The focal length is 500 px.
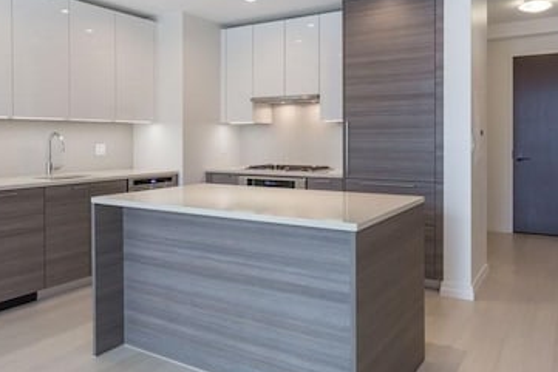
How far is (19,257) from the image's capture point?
339 centimetres

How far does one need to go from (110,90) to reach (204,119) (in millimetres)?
1013

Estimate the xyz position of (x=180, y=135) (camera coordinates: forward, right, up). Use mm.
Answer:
(4723, -956, 495)

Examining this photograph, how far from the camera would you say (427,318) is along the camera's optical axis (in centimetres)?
341

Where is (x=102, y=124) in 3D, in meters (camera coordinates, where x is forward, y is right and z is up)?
(4.69, -1.70, 0.60)

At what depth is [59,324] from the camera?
3.18 m

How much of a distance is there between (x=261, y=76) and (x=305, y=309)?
10.4ft

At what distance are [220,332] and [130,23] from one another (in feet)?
10.5

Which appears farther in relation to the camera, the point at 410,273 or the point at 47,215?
the point at 47,215

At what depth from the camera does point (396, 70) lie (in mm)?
3977

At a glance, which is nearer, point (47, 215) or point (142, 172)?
point (47, 215)

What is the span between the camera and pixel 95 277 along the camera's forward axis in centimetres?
272

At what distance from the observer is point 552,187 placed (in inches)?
235

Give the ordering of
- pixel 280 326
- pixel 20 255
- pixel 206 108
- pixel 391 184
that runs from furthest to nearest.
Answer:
pixel 206 108, pixel 391 184, pixel 20 255, pixel 280 326

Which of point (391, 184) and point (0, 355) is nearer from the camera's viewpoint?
point (0, 355)

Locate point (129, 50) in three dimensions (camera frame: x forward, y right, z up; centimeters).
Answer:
(452, -141, 127)

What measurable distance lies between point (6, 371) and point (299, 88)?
3.30 m

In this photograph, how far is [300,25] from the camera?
4700mm

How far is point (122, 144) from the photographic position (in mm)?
4948

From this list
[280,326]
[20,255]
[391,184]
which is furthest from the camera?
[391,184]

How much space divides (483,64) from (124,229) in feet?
10.7

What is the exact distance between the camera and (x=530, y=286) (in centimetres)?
414

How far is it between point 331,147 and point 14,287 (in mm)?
3115
